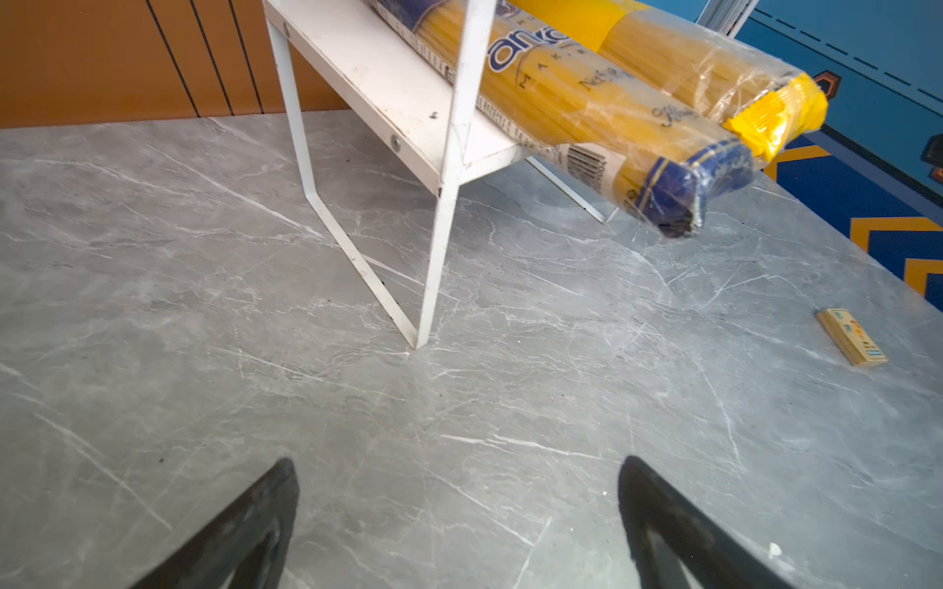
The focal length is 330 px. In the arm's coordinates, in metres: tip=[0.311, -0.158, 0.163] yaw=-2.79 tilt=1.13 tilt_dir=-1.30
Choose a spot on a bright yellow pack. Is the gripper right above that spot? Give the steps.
Bright yellow pack: pixel (744, 89)
Where the gripper would land: (416, 527)
Error right in the image ≈ 0.155 m
Error up in the image ≈ 0.175 m
Image right, in the arm's axes = (cos(yaw), sin(yaw)) = (cos(-2.79), sin(-2.79)) = (-0.939, -0.344)
Image up, in the arm's axes = (-sin(yaw), cos(yaw)) = (0.344, -0.939)
Move = error right × image right + error up × image up = 0.155 × (-0.939, -0.344) + 0.175 × (0.344, -0.939) = (-0.085, -0.218) m
Target = tip + move = (0.311, -0.158) + (-0.085, -0.218) = (0.226, -0.376) m
Distance to move = √((-0.085)² + (-0.218)²) = 0.234 m
Lined up (within 0.02 m)? 0.234 ≥ 0.02, so no
